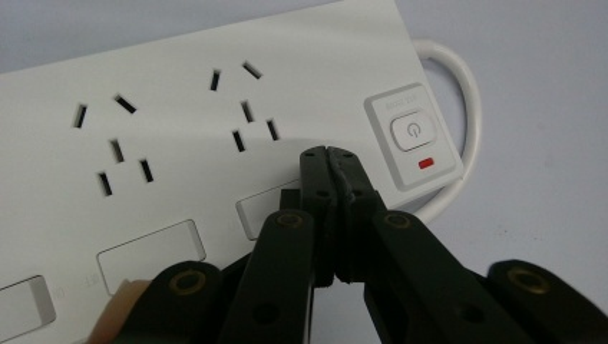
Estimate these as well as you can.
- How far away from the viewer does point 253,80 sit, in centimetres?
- 11.3 centimetres
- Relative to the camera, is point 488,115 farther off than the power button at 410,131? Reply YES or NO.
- YES
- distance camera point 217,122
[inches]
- 4.2 inches
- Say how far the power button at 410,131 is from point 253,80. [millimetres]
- 62 millimetres
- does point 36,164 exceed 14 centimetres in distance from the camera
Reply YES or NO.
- NO
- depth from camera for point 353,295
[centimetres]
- 13.3 centimetres
